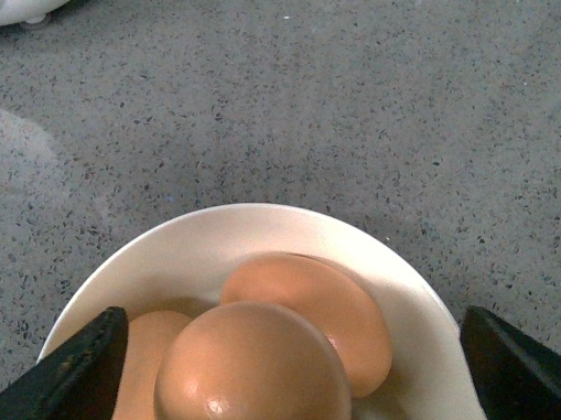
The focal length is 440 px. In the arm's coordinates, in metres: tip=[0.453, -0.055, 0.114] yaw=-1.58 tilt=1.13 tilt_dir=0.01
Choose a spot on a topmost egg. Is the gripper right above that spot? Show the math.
Topmost egg: pixel (254, 392)
Spot straight below the gripper: (285, 320)
Gap right in the picture ≈ -0.007 m
Gap up in the picture ≈ -0.019 m
Picture right, in the arm's axes = (cos(yaw), sin(yaw)) = (cos(-1.58), sin(-1.58)) = (-0.009, -1.000)
Picture up, in the arm's axes = (-sin(yaw), cos(yaw)) = (1.000, -0.009)
Move = gap right × picture right + gap up × picture up = -0.007 × (-0.009, -1.000) + (-0.019) × (1.000, -0.009) = (-0.019, 0.007) m
Target = tip + move = (0.453, -0.055) + (-0.019, 0.007) = (0.434, -0.048) m
Distance to move = √((-0.019)² + 0.007²) = 0.02025 m
Lined up (within 0.02 m)? 0.02025 ≥ 0.02, so no
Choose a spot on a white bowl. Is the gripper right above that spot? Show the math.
White bowl: pixel (416, 315)
Spot straight below the gripper: (285, 320)
Gap right in the picture ≈ 0.039 m
Gap up in the picture ≈ 0.011 m
Picture right, in the arm's axes = (cos(yaw), sin(yaw)) = (cos(-1.58), sin(-1.58)) = (-0.009, -1.000)
Picture up, in the arm's axes = (-sin(yaw), cos(yaw)) = (1.000, -0.009)
Move = gap right × picture right + gap up × picture up = 0.039 × (-0.009, -1.000) + 0.011 × (1.000, -0.009) = (0.011, -0.039) m
Target = tip + move = (0.453, -0.055) + (0.011, -0.039) = (0.464, -0.094) m
Distance to move = √(0.011² + (-0.039)²) = 0.041 m
Lined up (within 0.02 m)? 0.041 ≥ 0.02, so no
